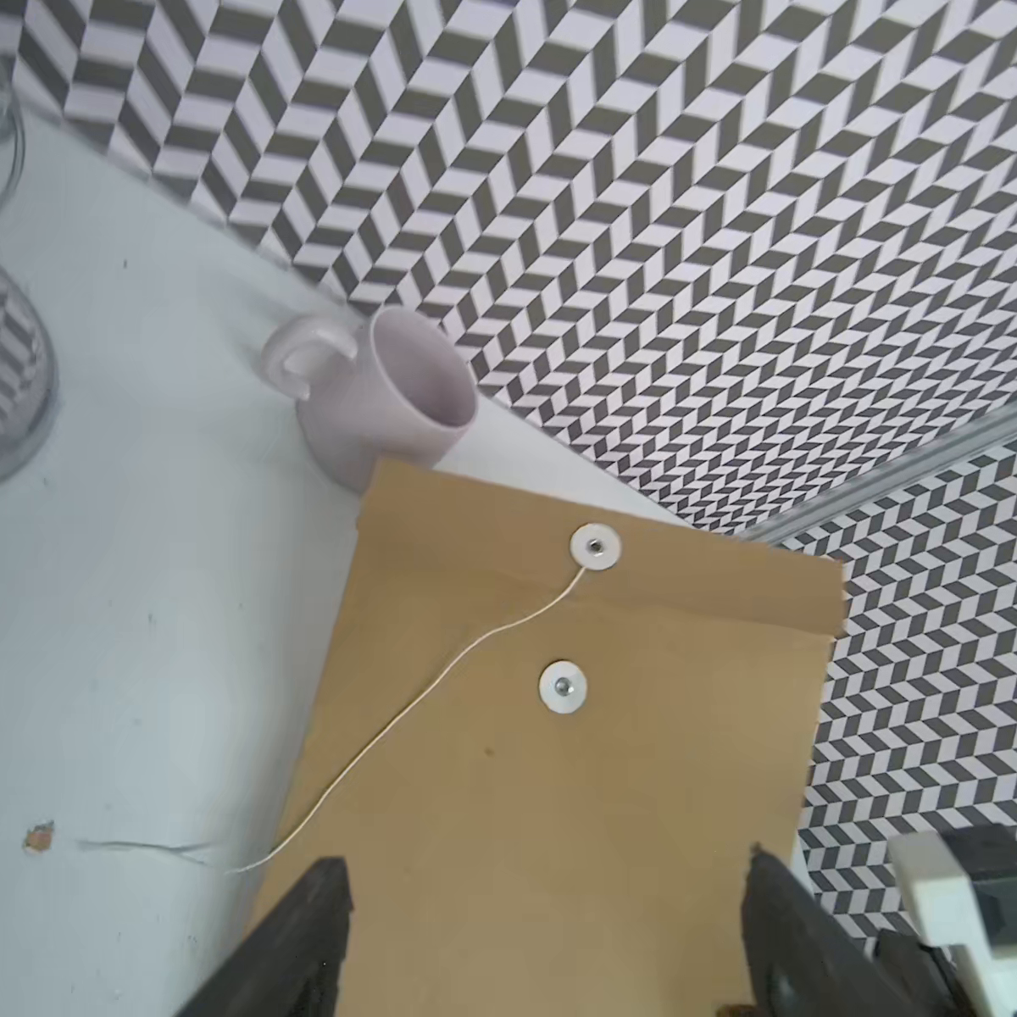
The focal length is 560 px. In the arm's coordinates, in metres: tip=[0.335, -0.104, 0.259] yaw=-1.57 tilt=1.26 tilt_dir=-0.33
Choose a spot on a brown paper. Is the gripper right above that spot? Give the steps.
Brown paper: at (544, 841)
Where the gripper would land: (89, 953)
Gap right in the picture ~ 0.144 m
Gap up in the picture ~ 0.042 m
Picture right, in the arm's axes = (cos(yaw), sin(yaw)) = (cos(-1.57), sin(-1.57)) = (0.001, -1.000)
Picture up, in the arm's axes = (-sin(yaw), cos(yaw)) = (1.000, 0.001)
Move = gap right * picture right + gap up * picture up = 0.144 * (0.001, -1.000) + 0.042 * (1.000, 0.001) = (0.042, -0.144) m
Goal = tip + move = (0.335, -0.104) + (0.042, -0.144) = (0.377, -0.248) m
Length of the move = sqrt(0.042**2 + (-0.144)**2) = 0.150 m
Lined up (within 0.02 m)? 0.150 >= 0.02, so no
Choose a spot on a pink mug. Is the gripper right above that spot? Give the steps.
Pink mug: at (380, 383)
Where the gripper would land: (89, 953)
Gap right in the picture ~ 0.026 m
Gap up in the picture ~ 0.275 m
Picture right, in the arm's axes = (cos(yaw), sin(yaw)) = (cos(-1.57), sin(-1.57)) = (0.001, -1.000)
Picture up, in the arm's axes = (-sin(yaw), cos(yaw)) = (1.000, 0.001)
Move = gap right * picture right + gap up * picture up = 0.026 * (0.001, -1.000) + 0.275 * (1.000, 0.001) = (0.275, -0.026) m
Goal = tip + move = (0.335, -0.104) + (0.275, -0.026) = (0.610, -0.130) m
Length of the move = sqrt(0.275**2 + (-0.026)**2) = 0.276 m
Lined up (within 0.02 m)? 0.276 >= 0.02, so no
